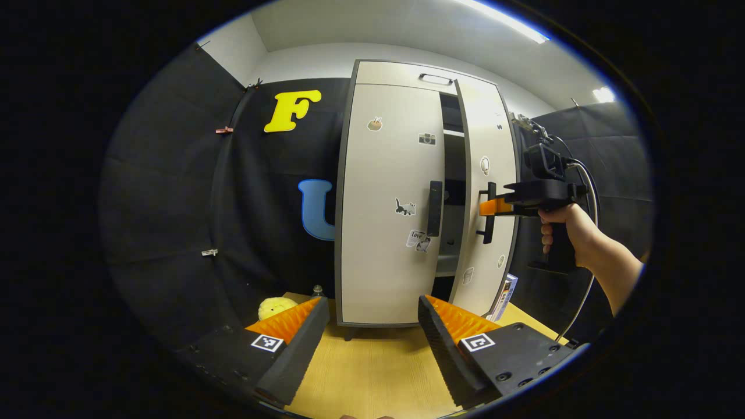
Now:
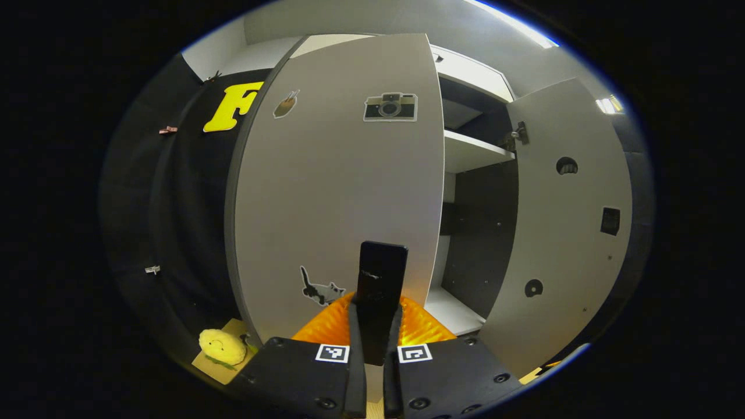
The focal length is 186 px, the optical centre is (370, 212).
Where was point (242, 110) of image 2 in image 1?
[298, 115]
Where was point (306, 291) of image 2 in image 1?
[398, 209]
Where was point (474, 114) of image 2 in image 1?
hidden
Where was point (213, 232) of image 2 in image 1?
[283, 210]
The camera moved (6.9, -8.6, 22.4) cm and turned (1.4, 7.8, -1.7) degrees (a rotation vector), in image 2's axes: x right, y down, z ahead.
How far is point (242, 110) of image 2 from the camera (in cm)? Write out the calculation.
Match in image 1: (298, 115)
Lens distortion: too large to triangulate
Estimated depth ≈ 47.4 cm
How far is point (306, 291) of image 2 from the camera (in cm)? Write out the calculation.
Match in image 1: (398, 209)
Lens distortion: too large to triangulate
Estimated depth ≈ 16.4 cm
